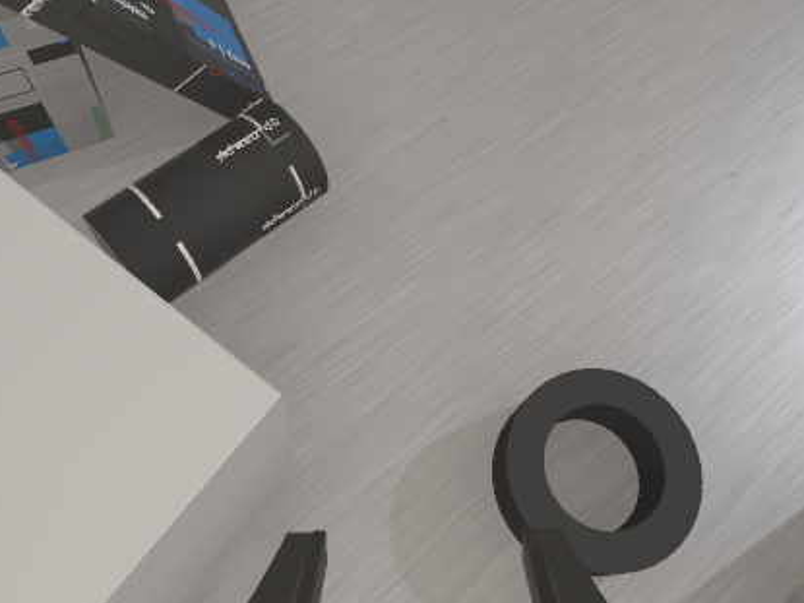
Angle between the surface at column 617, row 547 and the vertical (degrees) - 90 degrees
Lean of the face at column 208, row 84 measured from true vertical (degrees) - 0 degrees
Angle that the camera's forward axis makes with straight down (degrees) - 21 degrees
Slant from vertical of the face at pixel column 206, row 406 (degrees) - 90 degrees
